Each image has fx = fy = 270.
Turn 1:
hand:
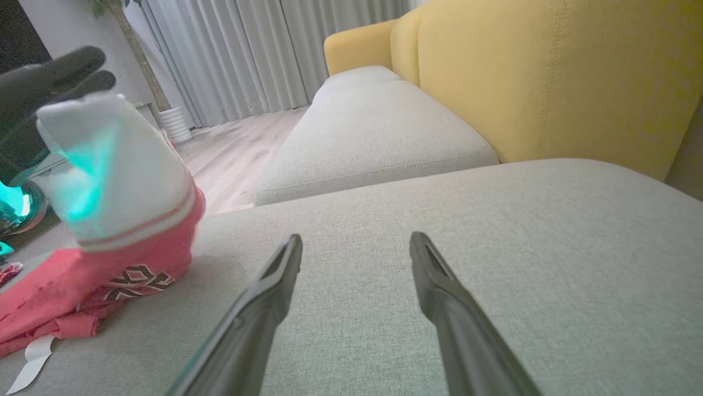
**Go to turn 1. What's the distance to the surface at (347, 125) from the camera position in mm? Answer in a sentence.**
The photo places the surface at (347, 125) at a depth of 759 mm.

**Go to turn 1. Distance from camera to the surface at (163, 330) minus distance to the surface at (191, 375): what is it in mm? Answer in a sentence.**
Taking the surface at (191, 375) as the reference, the surface at (163, 330) is farther away by 181 mm.

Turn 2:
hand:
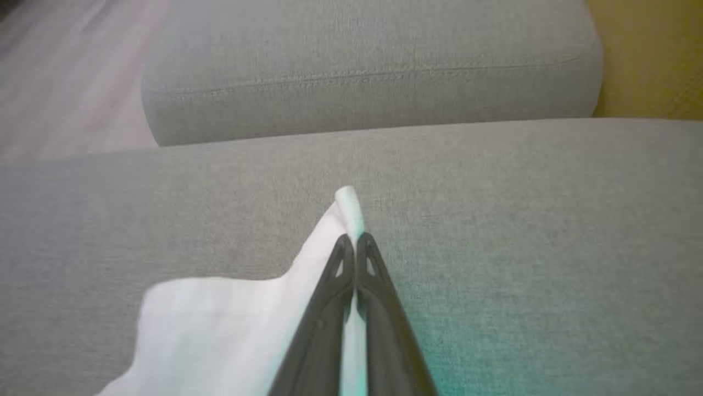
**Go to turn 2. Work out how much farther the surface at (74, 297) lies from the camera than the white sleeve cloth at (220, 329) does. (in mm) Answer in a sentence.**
The camera's distance to the surface at (74, 297) is greater than its distance to the white sleeve cloth at (220, 329) by 21 mm.

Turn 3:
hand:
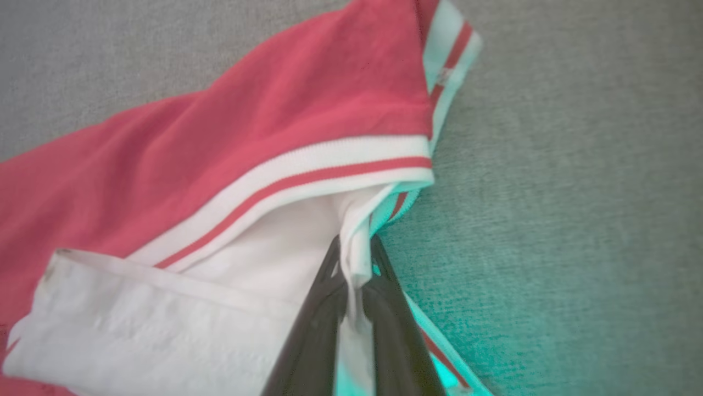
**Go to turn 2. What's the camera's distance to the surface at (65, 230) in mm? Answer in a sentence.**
The distance between the lens and the surface at (65, 230) is 170 mm.

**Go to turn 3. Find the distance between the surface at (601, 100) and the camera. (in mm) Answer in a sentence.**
The camera sees the surface at (601, 100) at a depth of 94 mm.

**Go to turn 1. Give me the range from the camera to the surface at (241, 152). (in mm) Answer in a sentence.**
Relative to the camera, the surface at (241, 152) sits at a depth of 2181 mm.

